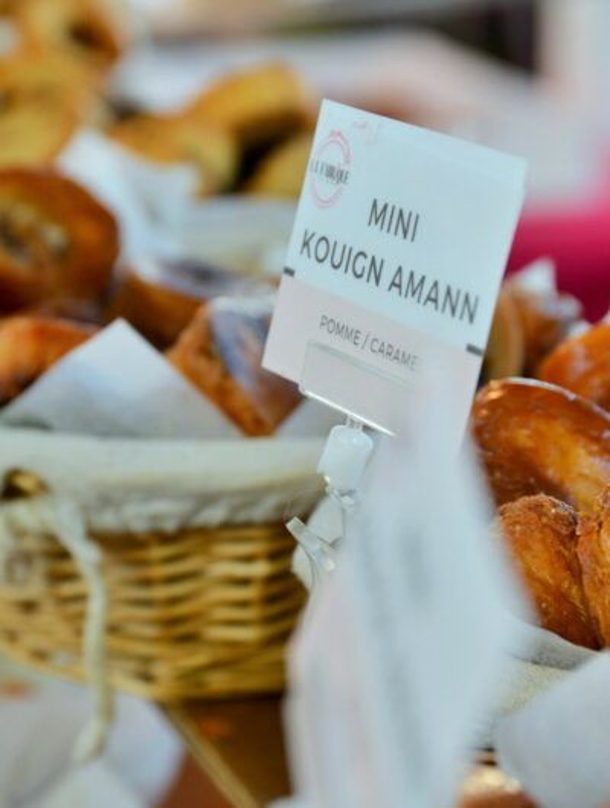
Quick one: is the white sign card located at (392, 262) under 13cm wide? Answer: Yes
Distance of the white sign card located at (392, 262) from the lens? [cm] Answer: 62.6cm
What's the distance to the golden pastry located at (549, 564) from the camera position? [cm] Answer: 65.9cm
